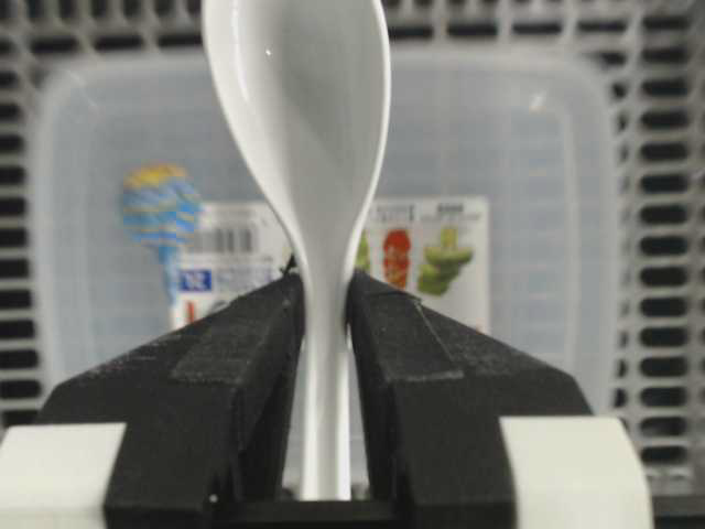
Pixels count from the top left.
(1) What distance is the spot at pixel (649, 246) from the camera at?
Solution: 33.5 centimetres
(2) The shopping basket at pixel (649, 219) is how far from the camera?
Solution: 33.5 centimetres
(3) Using depth, how far is the spot at pixel (681, 486) from the shopping basket at pixel (649, 219)?
Solution: 13.2 centimetres
